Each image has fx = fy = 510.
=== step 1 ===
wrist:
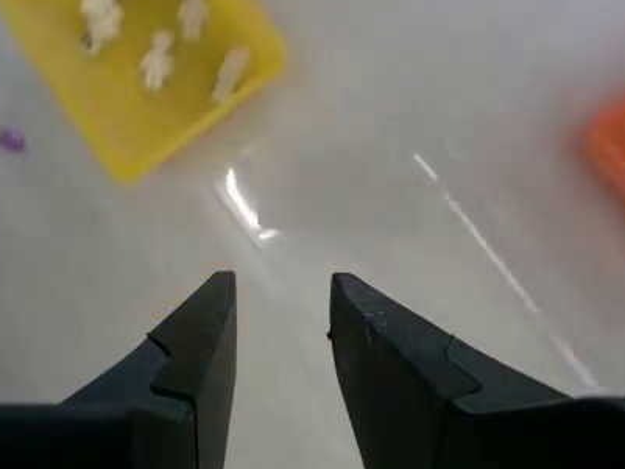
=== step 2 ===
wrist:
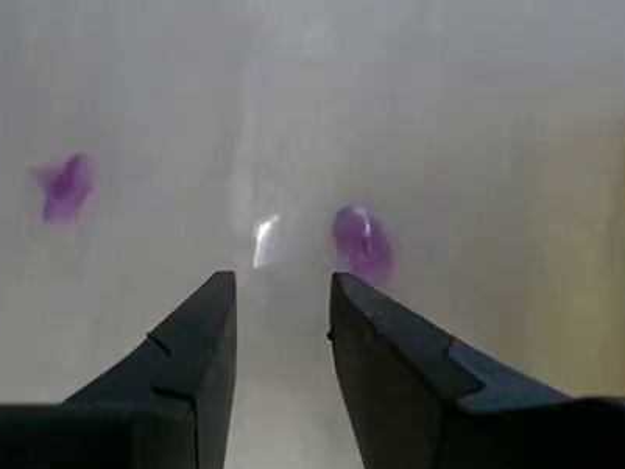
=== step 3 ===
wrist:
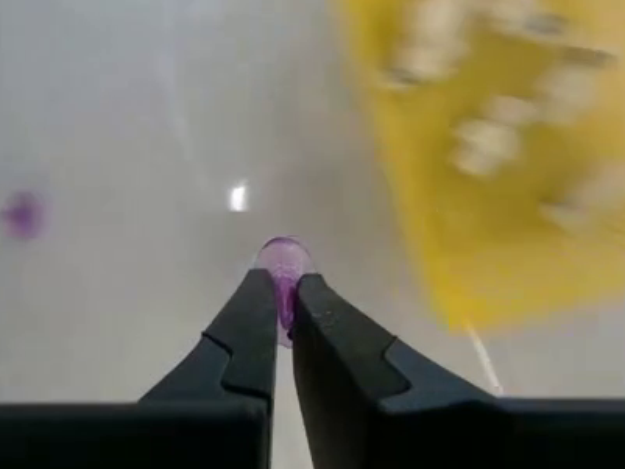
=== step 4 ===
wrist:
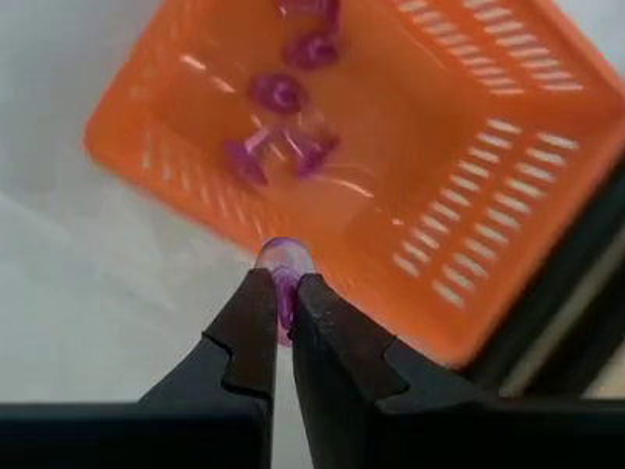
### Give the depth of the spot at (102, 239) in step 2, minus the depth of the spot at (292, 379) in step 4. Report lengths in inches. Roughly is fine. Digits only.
-3

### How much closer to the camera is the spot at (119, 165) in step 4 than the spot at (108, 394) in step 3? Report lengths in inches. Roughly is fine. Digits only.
4

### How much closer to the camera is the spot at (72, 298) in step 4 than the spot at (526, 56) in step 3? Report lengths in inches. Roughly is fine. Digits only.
1

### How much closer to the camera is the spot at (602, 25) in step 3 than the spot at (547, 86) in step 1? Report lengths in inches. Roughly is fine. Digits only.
3

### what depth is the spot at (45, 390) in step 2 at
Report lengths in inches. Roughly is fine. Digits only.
6

